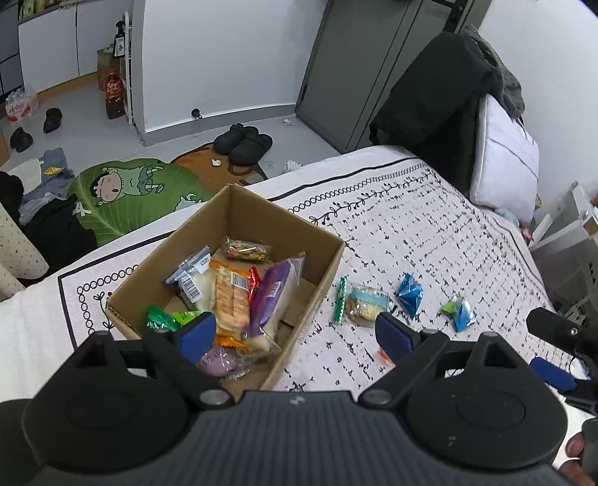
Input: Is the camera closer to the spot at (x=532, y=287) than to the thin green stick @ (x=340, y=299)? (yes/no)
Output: no
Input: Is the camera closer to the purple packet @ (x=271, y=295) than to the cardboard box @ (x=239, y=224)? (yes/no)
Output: yes
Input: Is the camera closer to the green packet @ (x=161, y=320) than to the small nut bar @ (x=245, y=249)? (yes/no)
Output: yes
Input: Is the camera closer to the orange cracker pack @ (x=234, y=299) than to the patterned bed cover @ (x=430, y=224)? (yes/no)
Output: yes
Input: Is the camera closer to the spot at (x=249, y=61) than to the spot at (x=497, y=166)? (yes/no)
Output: no
